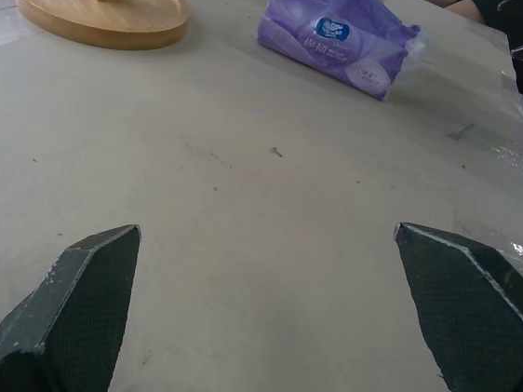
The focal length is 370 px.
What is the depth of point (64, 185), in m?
0.16
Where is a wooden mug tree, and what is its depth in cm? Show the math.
Pixel: (130, 20)
Edges: (31, 19), (187, 19)
Span in pixels = 187 - 31 = 156 px
Physical span ≈ 10.6 cm
Distance = focal length × physical span / span in pixels = 370 × 10.6 / 156 = 25.1 cm
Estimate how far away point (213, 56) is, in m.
0.28
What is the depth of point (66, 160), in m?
0.17
